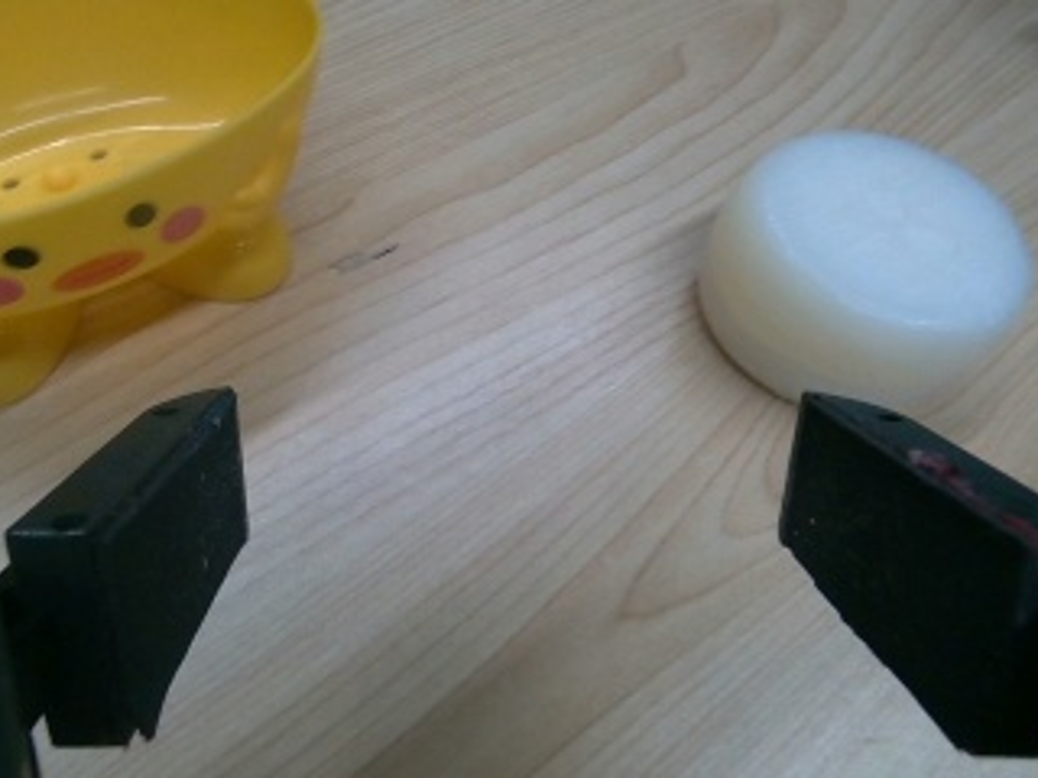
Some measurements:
the soap at (867,264) width (real): 6.4 cm
camera depth of the soap at (867,264): 14.8 cm
